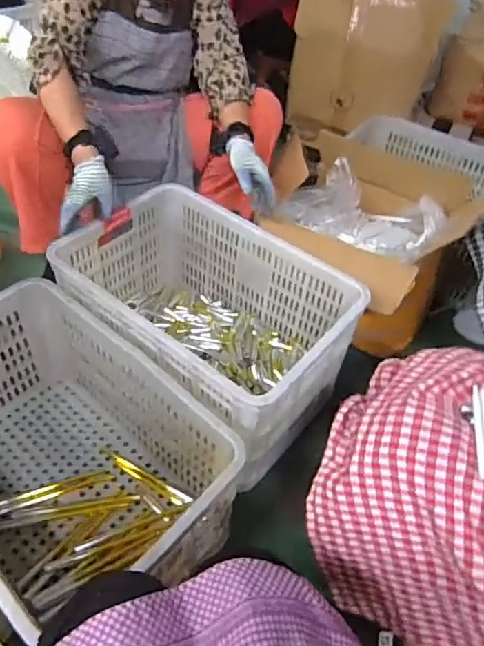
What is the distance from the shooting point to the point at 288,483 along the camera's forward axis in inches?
41.75

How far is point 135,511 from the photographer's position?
3.049 feet

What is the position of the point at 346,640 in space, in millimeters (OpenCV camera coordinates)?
(105, 323, 543)

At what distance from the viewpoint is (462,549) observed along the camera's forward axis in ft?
2.029

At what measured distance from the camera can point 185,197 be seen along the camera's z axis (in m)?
1.122

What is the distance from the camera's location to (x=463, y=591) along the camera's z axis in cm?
65.2

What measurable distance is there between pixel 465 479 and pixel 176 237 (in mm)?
807

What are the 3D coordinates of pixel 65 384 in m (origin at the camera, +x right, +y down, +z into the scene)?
(-0.384, 0.132, 1.122)

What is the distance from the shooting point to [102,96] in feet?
3.827

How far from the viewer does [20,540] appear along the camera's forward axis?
889mm

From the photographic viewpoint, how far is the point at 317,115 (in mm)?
1646

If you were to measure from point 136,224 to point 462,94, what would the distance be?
1282 mm

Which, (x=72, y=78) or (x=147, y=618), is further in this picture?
(x=72, y=78)

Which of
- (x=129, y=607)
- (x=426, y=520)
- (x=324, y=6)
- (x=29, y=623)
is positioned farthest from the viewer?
(x=324, y=6)

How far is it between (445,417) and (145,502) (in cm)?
54.2

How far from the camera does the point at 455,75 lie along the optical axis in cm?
176.6

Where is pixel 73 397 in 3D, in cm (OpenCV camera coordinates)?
(-35.1, 15.4, 107.6)

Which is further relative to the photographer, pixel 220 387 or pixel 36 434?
pixel 36 434

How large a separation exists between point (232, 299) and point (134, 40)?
0.589m

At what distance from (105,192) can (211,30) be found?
1.549 ft

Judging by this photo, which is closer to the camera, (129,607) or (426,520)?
(129,607)

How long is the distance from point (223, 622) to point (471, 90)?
179.7 cm

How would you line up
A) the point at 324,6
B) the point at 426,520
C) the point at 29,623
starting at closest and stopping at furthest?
the point at 29,623 → the point at 426,520 → the point at 324,6
